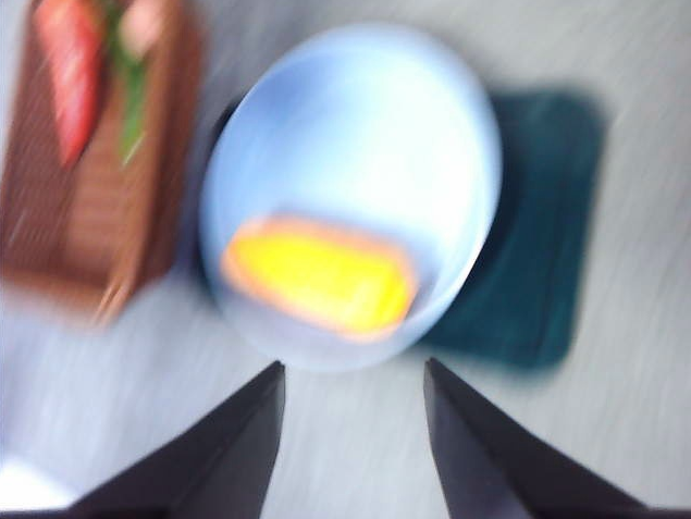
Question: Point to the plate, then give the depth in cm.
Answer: [367, 128], 31.5cm

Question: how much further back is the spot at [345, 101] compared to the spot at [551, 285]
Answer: 7.2cm.

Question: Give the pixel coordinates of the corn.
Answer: [320, 275]

